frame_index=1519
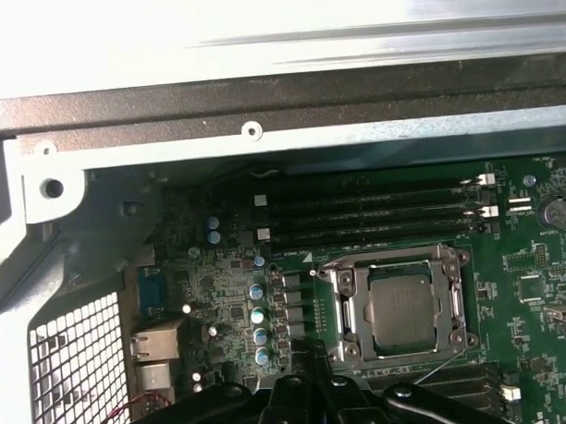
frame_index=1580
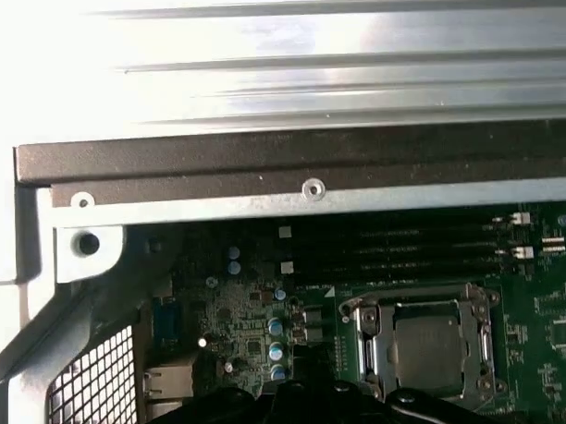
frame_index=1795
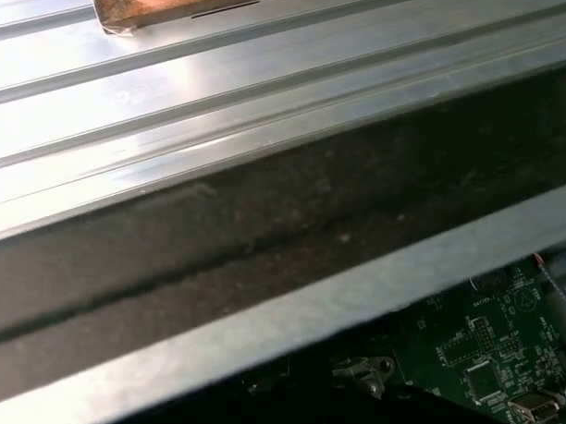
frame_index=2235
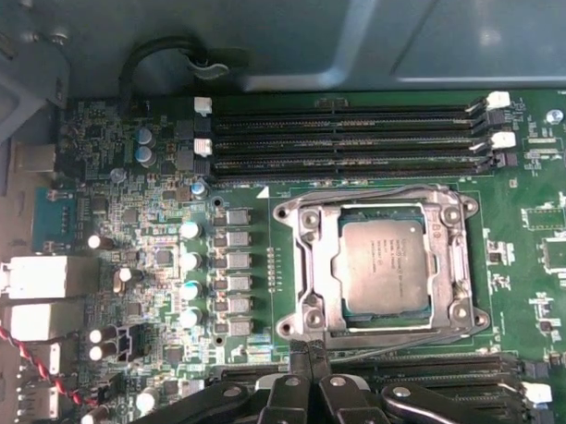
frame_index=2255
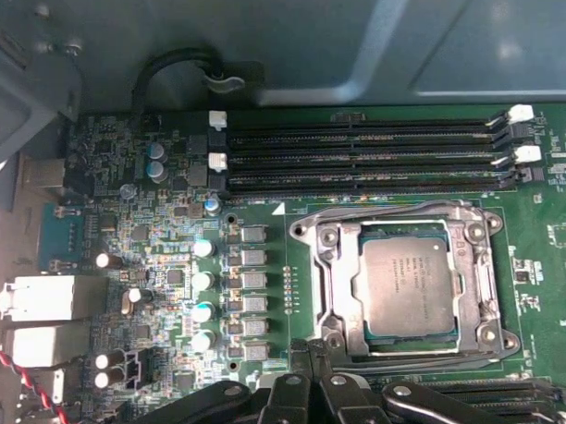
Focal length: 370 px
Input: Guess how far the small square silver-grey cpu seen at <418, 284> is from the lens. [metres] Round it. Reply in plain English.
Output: The small square silver-grey cpu seen at <418, 284> sits about 0.16 m away.
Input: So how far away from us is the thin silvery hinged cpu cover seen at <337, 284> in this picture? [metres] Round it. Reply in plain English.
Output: About 0.16 m from the camera.
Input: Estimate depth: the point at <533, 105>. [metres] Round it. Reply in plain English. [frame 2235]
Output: 0.19 m.
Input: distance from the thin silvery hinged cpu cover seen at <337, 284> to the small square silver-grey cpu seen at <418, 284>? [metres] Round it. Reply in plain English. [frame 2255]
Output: Roughly 0.04 m in a straight line.
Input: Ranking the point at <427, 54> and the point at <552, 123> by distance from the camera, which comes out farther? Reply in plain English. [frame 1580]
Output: Probably the point at <427, 54>.
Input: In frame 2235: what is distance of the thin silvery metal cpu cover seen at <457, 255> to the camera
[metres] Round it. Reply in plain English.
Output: About 0.17 m from the camera.
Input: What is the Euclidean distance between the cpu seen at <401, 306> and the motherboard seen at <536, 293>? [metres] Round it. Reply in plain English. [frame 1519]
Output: roughly 0.10 m
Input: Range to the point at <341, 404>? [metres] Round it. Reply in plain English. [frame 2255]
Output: Roughly 0.09 m.
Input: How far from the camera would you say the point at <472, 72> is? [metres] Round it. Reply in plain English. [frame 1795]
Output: The camera is 0.24 m from the point at <472, 72>.
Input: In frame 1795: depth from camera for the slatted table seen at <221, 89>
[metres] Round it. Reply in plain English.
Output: Close to 0.22 m.
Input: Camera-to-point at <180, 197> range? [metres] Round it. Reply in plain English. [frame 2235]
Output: Depth: 0.18 m.
